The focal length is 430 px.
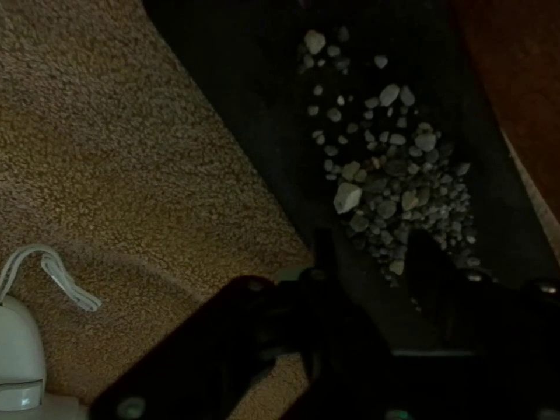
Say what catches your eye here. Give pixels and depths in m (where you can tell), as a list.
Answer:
- larger pale stone [347, 198]: 0.200 m
- tan towel [88, 175]: 0.222 m
- cord [74, 291]
- dark grey-black tray [275, 116]: 0.192 m

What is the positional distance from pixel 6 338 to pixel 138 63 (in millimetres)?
173

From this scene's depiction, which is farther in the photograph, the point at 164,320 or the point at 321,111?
the point at 164,320

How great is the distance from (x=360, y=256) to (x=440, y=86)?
8.8 centimetres

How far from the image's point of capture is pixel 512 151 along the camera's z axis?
0.650ft

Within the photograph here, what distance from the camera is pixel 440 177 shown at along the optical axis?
19.2 centimetres

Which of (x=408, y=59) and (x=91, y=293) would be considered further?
(x=91, y=293)

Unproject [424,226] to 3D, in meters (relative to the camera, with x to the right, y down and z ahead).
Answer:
(0.068, 0.008, 0.200)

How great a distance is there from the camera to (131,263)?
0.24m

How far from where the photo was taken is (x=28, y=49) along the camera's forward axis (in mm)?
200

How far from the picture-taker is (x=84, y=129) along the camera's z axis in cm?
21.3

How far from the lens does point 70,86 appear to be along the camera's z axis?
204mm

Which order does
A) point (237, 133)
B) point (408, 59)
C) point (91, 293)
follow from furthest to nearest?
point (91, 293) > point (237, 133) > point (408, 59)

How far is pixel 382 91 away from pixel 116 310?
0.625 ft

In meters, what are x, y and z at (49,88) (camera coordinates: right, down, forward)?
(-0.109, -0.058, 0.206)

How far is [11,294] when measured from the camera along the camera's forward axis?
25.6cm

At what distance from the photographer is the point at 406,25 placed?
169 mm

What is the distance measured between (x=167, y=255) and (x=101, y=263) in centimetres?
4.2
